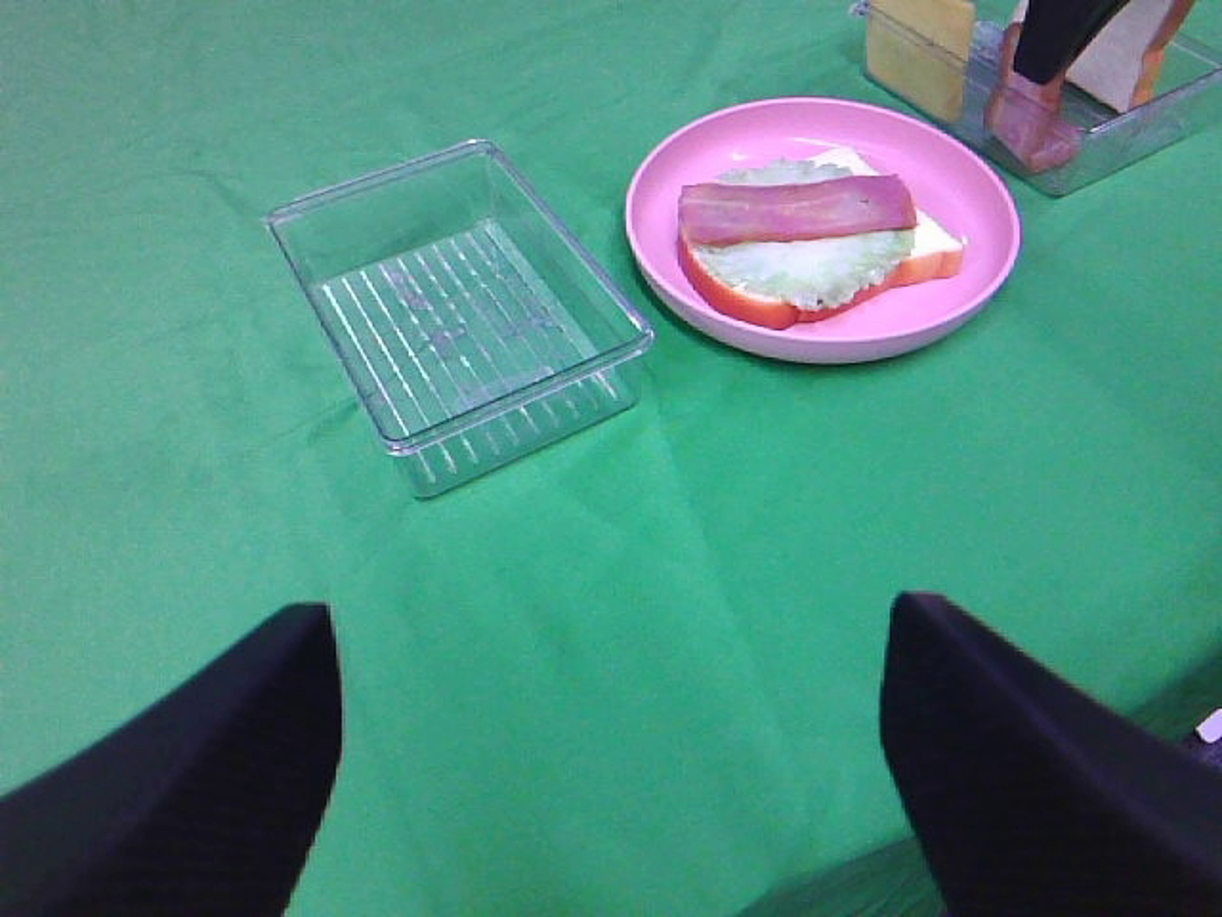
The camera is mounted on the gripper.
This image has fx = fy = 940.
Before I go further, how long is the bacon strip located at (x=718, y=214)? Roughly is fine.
127 mm
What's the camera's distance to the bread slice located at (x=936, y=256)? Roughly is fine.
505 mm
